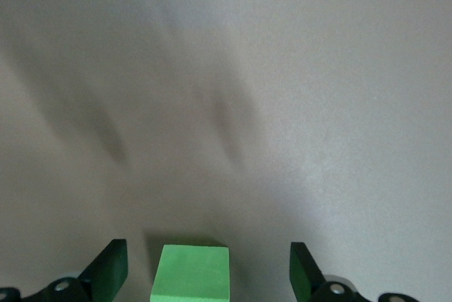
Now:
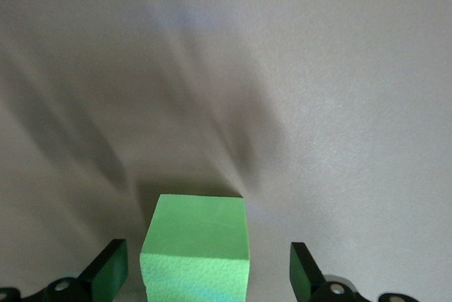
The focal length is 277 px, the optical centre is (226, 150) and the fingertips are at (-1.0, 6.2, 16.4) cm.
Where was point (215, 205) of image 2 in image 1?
[206, 254]
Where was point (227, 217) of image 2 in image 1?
[215, 264]
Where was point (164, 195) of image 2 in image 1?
[167, 246]
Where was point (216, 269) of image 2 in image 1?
out of view
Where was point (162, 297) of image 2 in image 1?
out of view
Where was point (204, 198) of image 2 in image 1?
[197, 247]
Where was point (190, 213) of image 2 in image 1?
[187, 261]
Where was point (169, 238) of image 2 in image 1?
[171, 282]
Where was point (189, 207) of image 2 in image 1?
[186, 256]
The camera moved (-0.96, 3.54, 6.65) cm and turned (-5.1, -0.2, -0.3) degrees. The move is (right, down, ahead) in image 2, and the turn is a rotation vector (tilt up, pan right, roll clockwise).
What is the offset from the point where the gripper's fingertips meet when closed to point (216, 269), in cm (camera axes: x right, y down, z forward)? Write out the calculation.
Same point in image 1: out of view, so can't triangulate
Depth by eye ~ 13.9 cm
Right of the camera = (x - centre x) * depth / focal length = (216 - 226) * 13.9 / 277 = -0.5 cm
Down from the camera = (y - centre y) * depth / focal length = (269 - 150) * 13.9 / 277 = 6.0 cm
From the fingertips = (right, down, depth) - fingertips = (-0.5, 6.0, 13.9) - (-1.0, 6.2, 16.4) = (0.5, -0.2, -2.5) cm
Is that point where the fingertips would close? yes
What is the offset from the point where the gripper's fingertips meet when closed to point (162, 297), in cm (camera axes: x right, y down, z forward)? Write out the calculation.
Same point in image 1: out of view, so can't triangulate
Depth by eye ~ 14.9 cm
Right of the camera = (x - centre x) * depth / focal length = (162 - 226) * 14.9 / 277 = -3.4 cm
Down from the camera = (y - centre y) * depth / focal length = (297 - 150) * 14.9 / 277 = 7.9 cm
From the fingertips = (right, down, depth) - fingertips = (-3.4, 7.9, 14.9) - (-1.0, 6.2, 16.4) = (-2.4, 1.7, -1.5) cm
Is that point where the fingertips would close? maybe
